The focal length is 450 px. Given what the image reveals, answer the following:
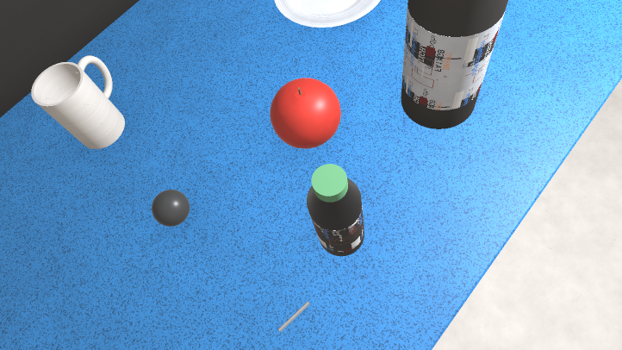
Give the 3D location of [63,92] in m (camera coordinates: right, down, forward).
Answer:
(-0.321, -0.106, 0.570)

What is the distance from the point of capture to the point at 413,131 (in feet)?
1.795

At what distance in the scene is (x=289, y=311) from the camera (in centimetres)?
47.2

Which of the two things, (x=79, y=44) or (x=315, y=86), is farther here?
(x=79, y=44)

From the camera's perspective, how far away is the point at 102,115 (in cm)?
56.4

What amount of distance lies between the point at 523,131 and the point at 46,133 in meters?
0.626

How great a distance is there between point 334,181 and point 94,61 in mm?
387

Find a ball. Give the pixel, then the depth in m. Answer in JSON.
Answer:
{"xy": [171, 208], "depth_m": 0.500}

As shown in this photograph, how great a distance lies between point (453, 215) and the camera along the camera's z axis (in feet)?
1.625

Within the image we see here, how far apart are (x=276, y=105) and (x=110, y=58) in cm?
32.8

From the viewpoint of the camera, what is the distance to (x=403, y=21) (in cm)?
62.7

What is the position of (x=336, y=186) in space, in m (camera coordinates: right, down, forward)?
(0.021, 0.010, 0.376)

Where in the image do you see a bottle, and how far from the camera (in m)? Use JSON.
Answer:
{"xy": [336, 210], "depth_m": 0.394}

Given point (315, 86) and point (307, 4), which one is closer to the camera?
point (315, 86)

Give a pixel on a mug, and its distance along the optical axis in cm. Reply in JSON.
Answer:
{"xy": [82, 105], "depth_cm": 53.0}

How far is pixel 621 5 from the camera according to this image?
23.17 inches

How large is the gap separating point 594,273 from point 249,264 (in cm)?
98.9

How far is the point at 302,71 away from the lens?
2.004ft

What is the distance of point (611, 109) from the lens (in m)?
1.315
